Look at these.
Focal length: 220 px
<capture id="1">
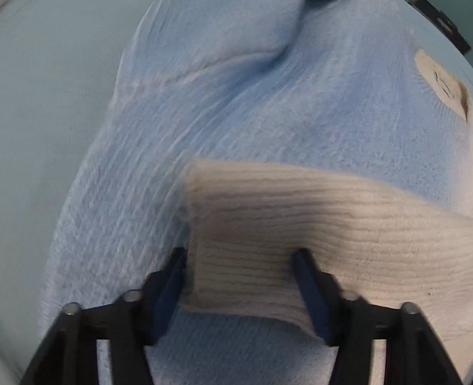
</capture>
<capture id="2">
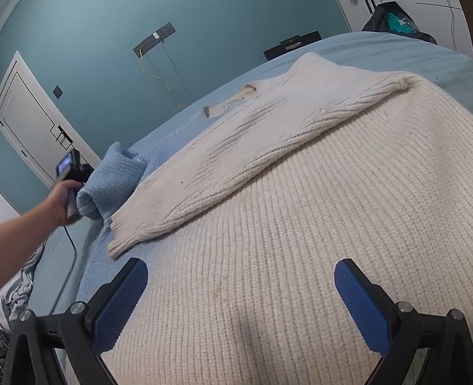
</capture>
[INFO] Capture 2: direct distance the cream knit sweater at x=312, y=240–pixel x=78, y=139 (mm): 2258
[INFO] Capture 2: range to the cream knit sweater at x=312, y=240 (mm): 139
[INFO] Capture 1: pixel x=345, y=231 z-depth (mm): 113
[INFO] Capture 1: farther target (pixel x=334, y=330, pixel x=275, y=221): pixel x=275, y=221
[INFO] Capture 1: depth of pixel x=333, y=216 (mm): 114
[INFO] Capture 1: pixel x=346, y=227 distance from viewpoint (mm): 113
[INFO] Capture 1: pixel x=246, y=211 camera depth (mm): 113
